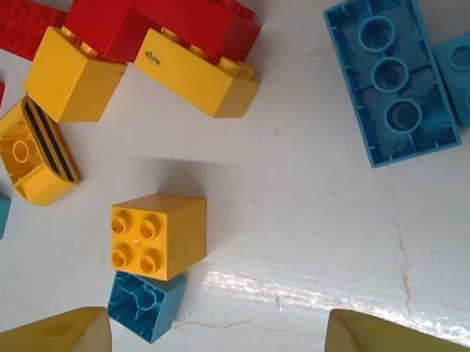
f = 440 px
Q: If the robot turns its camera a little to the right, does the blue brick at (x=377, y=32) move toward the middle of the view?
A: yes
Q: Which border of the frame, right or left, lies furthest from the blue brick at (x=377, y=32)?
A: left
